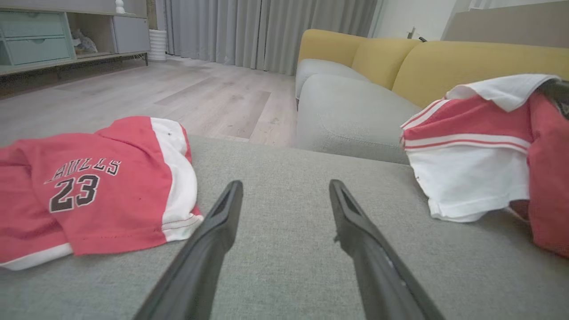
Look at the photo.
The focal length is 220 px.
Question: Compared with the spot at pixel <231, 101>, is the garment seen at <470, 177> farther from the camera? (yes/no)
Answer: no

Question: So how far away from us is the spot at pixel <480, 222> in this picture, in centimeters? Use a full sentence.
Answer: From the viewpoint of this photo, the spot at pixel <480, 222> is 25.6 centimeters away.

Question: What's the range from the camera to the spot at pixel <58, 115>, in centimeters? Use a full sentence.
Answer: Looking through the camera, the spot at pixel <58, 115> is about 111.5 centimeters away.

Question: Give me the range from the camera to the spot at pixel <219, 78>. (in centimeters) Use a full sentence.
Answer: Along the camera's viewing axis, the spot at pixel <219, 78> is 240.7 centimeters out.

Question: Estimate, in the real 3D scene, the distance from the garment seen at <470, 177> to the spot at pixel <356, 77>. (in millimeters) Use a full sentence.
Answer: Measured in 3D, the distance from the garment seen at <470, 177> to the spot at pixel <356, 77> is 1647 millimeters.

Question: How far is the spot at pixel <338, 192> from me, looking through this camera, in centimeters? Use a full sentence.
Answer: Looking through the camera, the spot at pixel <338, 192> is about 9.5 centimeters away.

